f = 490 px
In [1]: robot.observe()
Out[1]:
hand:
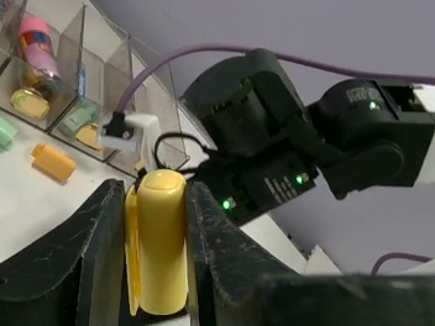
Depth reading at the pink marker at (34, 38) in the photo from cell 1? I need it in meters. Approximately 0.54 metres.
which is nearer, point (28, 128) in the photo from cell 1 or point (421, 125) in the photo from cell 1 Looks like point (421, 125) in the photo from cell 1.
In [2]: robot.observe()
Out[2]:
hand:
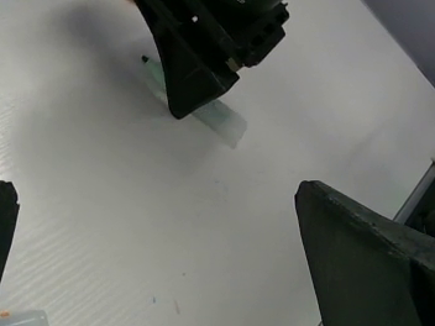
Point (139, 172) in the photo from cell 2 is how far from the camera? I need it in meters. It's 0.34 metres away.
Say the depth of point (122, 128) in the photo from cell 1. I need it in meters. Looks like 0.38 metres.
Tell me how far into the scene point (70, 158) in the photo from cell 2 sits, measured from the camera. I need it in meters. The depth is 0.31 metres.
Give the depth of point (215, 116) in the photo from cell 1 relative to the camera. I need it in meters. It's about 0.33 metres away.
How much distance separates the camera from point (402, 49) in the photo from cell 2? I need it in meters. Estimated at 0.65 metres.
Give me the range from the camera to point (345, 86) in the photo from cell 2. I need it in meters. 0.53 metres, roughly.
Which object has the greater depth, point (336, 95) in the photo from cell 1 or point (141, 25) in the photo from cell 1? My answer is point (141, 25) in the photo from cell 1.
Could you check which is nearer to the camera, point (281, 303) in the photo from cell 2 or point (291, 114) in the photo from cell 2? Point (281, 303) in the photo from cell 2 is closer.
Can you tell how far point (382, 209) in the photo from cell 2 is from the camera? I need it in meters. Approximately 0.47 metres.
